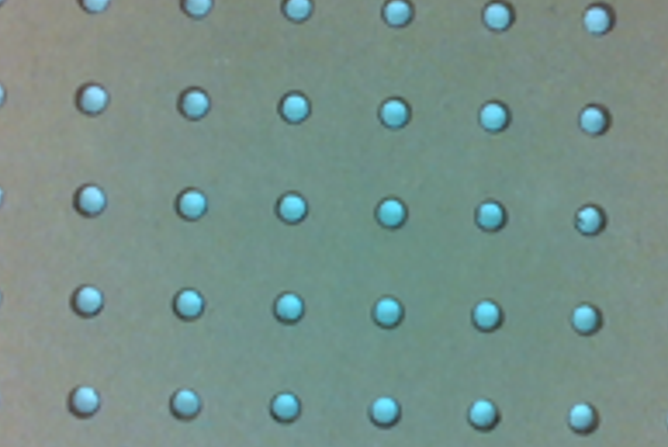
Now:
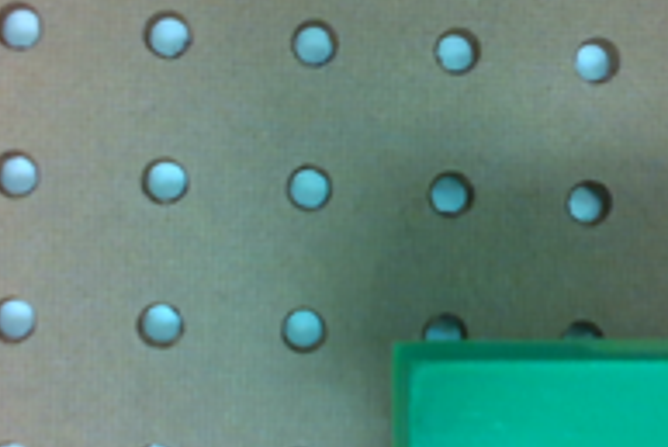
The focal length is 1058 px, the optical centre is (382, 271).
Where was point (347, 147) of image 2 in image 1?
out of view
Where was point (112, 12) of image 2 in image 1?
[447, 402]
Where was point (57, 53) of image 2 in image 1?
[410, 431]
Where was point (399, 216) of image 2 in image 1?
out of view
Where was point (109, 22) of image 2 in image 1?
[445, 409]
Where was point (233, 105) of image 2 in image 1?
out of view
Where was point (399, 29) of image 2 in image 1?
[643, 409]
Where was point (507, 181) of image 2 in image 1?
out of view
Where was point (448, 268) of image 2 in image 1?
out of view
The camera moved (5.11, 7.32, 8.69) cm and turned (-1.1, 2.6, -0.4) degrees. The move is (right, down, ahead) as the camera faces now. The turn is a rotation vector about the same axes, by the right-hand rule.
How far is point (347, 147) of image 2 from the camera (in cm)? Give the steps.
Match in image 1: out of view, so can't triangulate
Estimated depth ≈ 18.9 cm
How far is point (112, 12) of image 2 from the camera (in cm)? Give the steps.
Match in image 1: (447, 402)
Lens distortion: small
Corrected for the turn = (447, 402) rotated by (1.1, -2.6, 0.4) degrees = (398, 381)
Parallax in y = 381 - 12 = 369 px
Pixels from centre = 381 - 271 = 110 px
Depth = (focal length × move down - pixels from centre × move ahead) / parallax = (1058 × 7.32 - 110 × 8.69) / 369 = (7744.56 - 955.9) / 369 = 6788.66 / 369 = 18.4 cm
